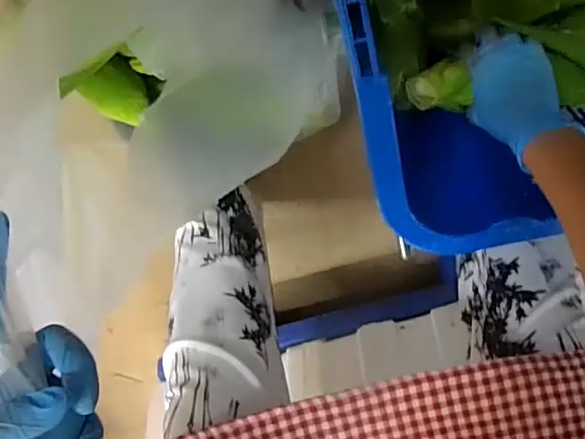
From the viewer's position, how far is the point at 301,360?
33.55 inches

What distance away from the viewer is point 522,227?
0.445 metres

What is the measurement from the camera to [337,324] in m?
0.881

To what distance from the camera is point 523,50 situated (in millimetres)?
467

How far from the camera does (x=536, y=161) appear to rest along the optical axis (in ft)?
1.299

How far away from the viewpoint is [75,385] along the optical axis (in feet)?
0.729

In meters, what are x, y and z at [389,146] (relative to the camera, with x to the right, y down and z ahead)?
(0.066, -0.052, 0.383)

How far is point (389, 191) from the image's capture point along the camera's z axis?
1.344 ft

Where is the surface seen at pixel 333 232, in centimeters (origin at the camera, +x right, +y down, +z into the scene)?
(7.0, 2.2, 95.9)

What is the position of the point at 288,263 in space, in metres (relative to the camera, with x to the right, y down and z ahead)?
(-0.007, 0.074, 0.939)

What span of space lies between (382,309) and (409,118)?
0.413 metres

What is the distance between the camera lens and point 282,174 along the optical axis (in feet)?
2.906

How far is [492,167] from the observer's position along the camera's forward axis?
513 millimetres
